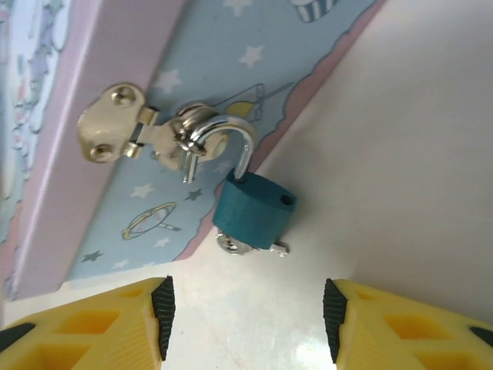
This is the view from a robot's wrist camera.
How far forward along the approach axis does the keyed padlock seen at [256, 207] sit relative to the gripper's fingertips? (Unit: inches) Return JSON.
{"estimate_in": 0.6}

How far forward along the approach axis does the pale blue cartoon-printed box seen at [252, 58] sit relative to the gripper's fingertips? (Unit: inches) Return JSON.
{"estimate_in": 0.7}

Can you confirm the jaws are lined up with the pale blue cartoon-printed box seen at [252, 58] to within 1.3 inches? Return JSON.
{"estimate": false}

